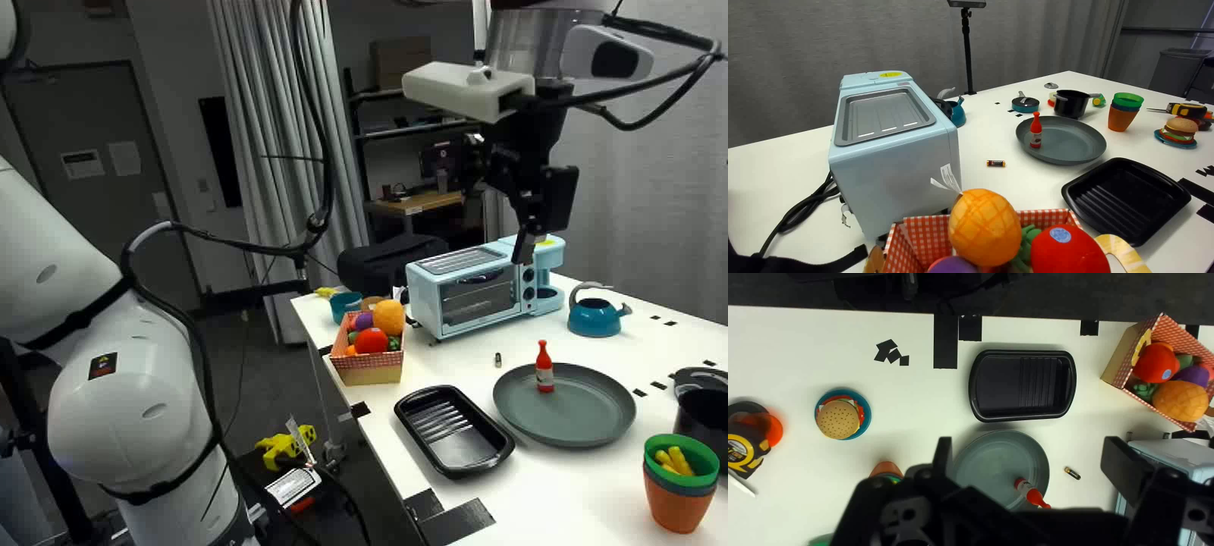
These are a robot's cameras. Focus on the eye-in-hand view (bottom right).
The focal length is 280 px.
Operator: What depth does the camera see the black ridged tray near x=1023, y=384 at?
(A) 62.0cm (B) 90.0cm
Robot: (A) 62.0cm
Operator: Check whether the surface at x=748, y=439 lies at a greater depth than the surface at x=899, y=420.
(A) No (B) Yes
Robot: (A) No
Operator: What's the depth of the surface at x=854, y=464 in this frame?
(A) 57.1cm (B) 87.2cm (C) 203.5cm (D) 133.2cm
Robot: (A) 57.1cm
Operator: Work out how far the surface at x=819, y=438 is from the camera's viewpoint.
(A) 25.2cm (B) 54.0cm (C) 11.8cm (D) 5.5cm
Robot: (B) 54.0cm
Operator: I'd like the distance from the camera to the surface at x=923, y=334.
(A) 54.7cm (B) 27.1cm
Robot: (A) 54.7cm
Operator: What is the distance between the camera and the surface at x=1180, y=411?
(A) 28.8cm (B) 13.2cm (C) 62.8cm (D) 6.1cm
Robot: (C) 62.8cm
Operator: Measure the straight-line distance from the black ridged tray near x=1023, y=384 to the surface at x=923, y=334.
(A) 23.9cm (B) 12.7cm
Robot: (A) 23.9cm
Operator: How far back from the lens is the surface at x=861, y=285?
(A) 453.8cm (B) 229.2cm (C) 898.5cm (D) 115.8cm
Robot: (D) 115.8cm
